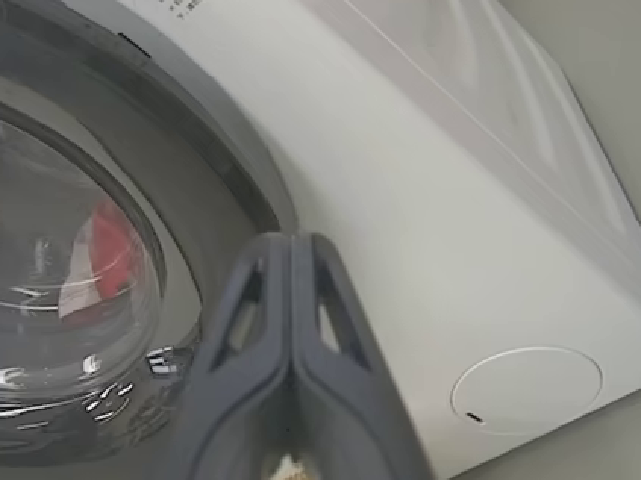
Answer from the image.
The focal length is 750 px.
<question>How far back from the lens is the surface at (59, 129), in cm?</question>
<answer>35.6</answer>
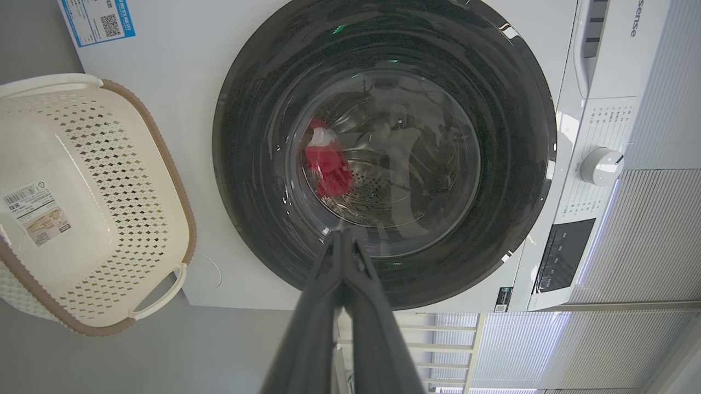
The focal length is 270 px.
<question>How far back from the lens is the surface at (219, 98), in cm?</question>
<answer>33.6</answer>
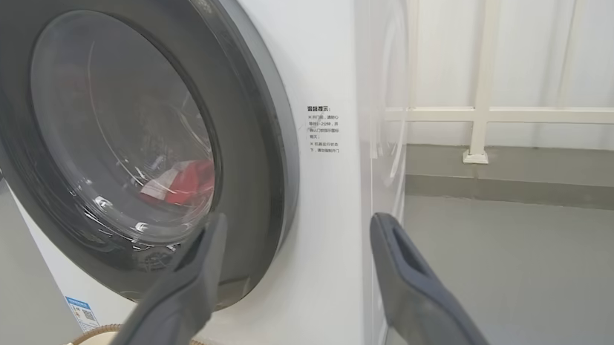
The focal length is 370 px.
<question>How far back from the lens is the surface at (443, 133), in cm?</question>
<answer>105.5</answer>
